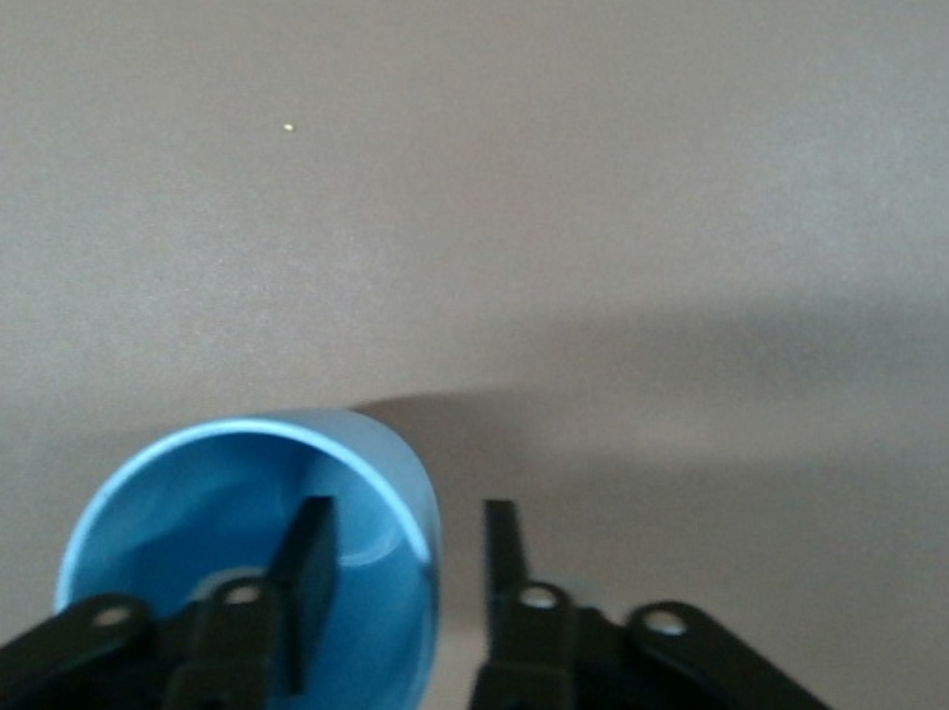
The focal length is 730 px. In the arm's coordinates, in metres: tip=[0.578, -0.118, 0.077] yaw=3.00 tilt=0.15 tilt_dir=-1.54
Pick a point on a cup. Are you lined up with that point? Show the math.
Cup: at (207, 522)
Spot straight below the gripper: (430, 493)
Gap right in the image ≈ -0.055 m
Gap up in the image ≈ 0.005 m, after correcting for the viewing angle (in raw pixels, the point is below the landing spot)
Image right, in the arm's axes = (cos(yaw), sin(yaw)) = (cos(3.00), sin(3.00)) = (-0.990, 0.141)
Image up, in the arm's axes = (-sin(yaw), cos(yaw)) = (-0.141, -0.990)
Move = gap right × image right + gap up × image up = -0.055 × (-0.990, 0.141) + 0.005 × (-0.141, -0.990) = (0.054, -0.013) m
Goal = tip + move = (0.578, -0.118) + (0.054, -0.013) = (0.632, -0.131) m
Length of the move = √(0.054² + (-0.013)²) = 0.056 m
Lined up (within 0.02 m)? 0.056 ≥ 0.02, so no
